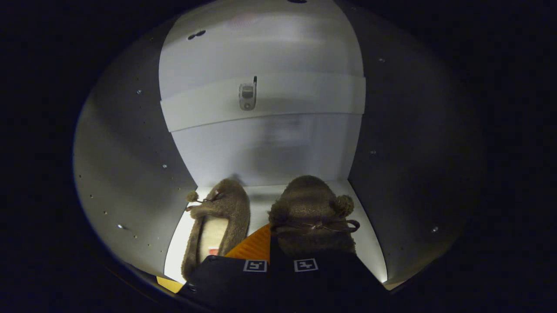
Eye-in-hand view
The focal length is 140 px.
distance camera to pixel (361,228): 7 inches
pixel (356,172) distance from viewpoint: 9 inches
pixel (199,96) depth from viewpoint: 7 inches
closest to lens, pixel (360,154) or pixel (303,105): pixel (303,105)
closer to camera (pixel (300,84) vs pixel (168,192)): pixel (300,84)
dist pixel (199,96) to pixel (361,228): 14 inches
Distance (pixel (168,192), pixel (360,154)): 14 inches
